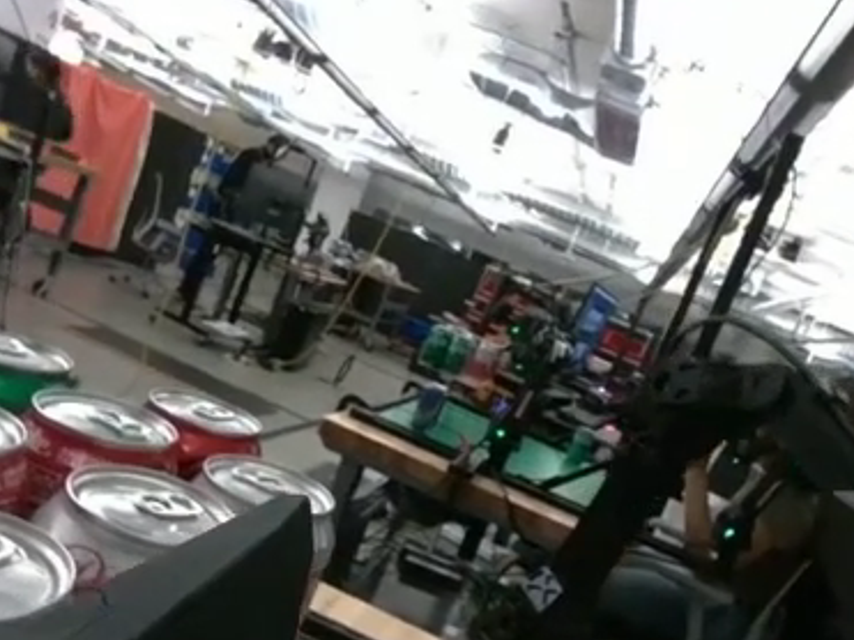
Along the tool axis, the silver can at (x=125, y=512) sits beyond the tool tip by 102 millimeters.
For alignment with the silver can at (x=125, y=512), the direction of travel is left.
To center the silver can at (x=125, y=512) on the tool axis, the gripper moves 126 millimeters to the left and 53 millimeters down.
